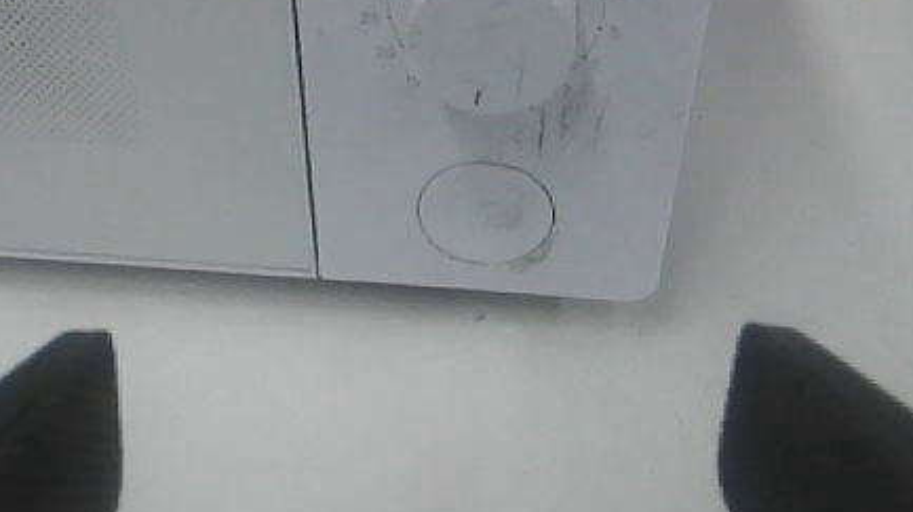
Compute the depth of the round button seen at 486,213 in camera coordinates.
The depth is 0.274 m.
Can I get the width of the round button seen at 486,213?
It measures about 0.035 m.
